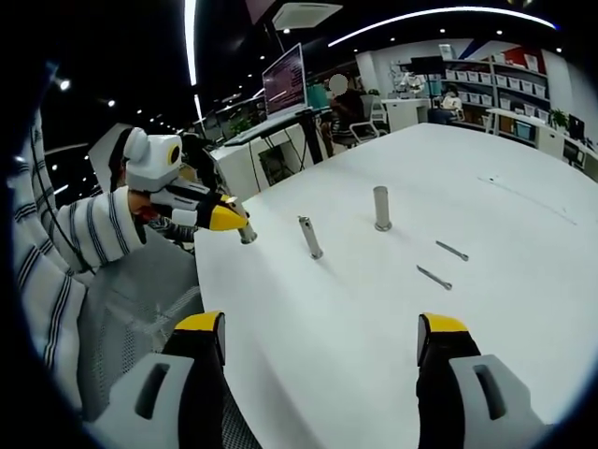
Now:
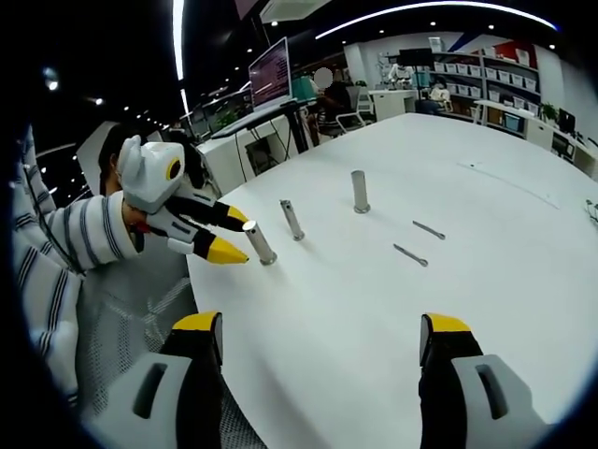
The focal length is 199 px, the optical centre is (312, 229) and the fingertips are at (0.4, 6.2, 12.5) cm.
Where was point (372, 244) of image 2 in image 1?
[393, 264]
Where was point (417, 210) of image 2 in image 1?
[439, 228]
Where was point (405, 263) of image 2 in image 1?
[428, 286]
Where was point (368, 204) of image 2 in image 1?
[390, 221]
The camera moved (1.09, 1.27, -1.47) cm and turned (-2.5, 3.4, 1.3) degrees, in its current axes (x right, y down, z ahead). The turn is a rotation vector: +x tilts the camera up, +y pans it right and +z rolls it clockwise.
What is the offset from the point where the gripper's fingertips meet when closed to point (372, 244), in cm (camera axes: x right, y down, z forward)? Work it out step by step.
Match in image 1: (393, 264)
Lens distortion: too large to triangulate
Depth ~ 25.0 cm
Right of the camera ~ 7.8 cm
Down from the camera ~ 2.0 cm
From the fingertips = (right, down, depth) - fingertips = (7.8, 2.0, 25.0) - (0.4, 6.2, 12.5) = (7.4, -4.2, 12.5) cm
Between the fingers? no
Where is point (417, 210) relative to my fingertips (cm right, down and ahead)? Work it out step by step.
Match in image 1: (439, 228)
Lens distortion: too large to triangulate
Depth ~ 27.6 cm
Right of the camera ~ 16.2 cm
Down from the camera ~ -3.0 cm
From the fingertips = (right, down, depth) - fingertips = (16.2, -3.0, 27.6) - (0.4, 6.2, 12.5) = (15.8, -9.2, 15.1) cm
Between the fingers? no
